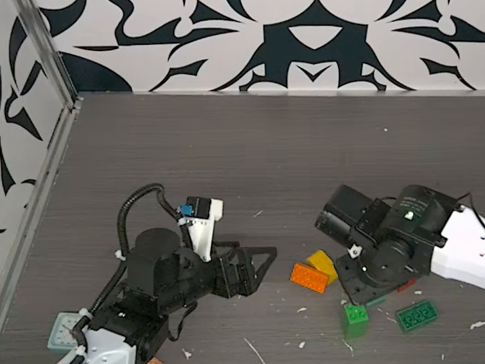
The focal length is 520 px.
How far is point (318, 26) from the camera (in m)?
1.128
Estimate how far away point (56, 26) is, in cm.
112.5
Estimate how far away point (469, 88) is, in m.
1.279
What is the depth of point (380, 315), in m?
0.902
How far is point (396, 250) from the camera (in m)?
0.520
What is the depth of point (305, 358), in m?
0.856
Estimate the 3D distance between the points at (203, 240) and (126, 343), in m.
0.186
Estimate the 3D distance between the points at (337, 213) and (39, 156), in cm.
85.0
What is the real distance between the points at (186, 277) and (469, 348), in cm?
49.7
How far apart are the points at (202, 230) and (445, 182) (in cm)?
56.0
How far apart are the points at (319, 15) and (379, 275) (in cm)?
65.6
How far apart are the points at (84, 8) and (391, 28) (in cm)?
65.7
